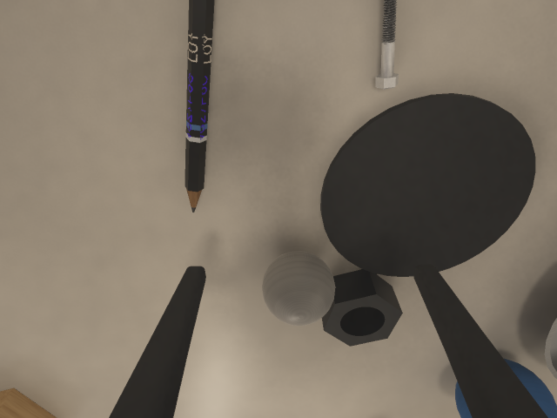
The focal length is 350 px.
I want to know how far the coaster located at (x=427, y=184) is from the camera.
[A] 30.2 centimeters [B] 55.9 centimeters [C] 8.8 centimeters [D] 16.3 centimeters
=> [D] 16.3 centimeters
What is the Euclidean distance between the ball located at (x=298, y=288) and the bolt located at (x=388, y=48)?
[A] 10.6 centimeters [B] 6.4 centimeters [C] 3.9 centimeters [D] 2.3 centimeters
=> [A] 10.6 centimeters
10 centimeters — is the nut located at (x=365, y=318) closer than that to the camera?
[A] No [B] Yes
=> [A] No
Work out how far the bolt located at (x=388, y=48) is from the camera's viewpoint.
[A] 5.8 centimeters [B] 12.8 centimeters
=> [B] 12.8 centimeters
How far back from the lens is the pencil located at (x=197, y=95)?
[A] 7.6 centimeters [B] 13.5 centimeters
=> [B] 13.5 centimeters
